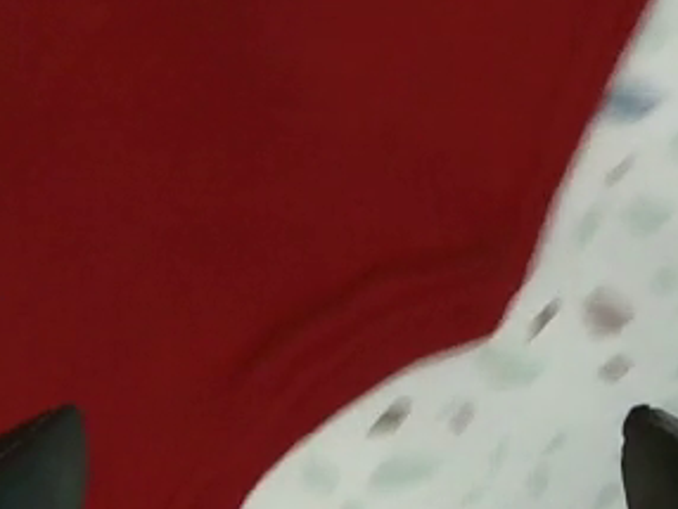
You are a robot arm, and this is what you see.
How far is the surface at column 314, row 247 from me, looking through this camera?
It's roughly 27.9cm from the lens.

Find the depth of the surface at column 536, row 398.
I'd say 32.0cm.

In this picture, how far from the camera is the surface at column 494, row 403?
I'd estimate 31.7cm.

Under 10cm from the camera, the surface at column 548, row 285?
no

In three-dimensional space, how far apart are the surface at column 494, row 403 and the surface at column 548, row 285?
roughly 4.6cm

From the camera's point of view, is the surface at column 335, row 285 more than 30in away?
no

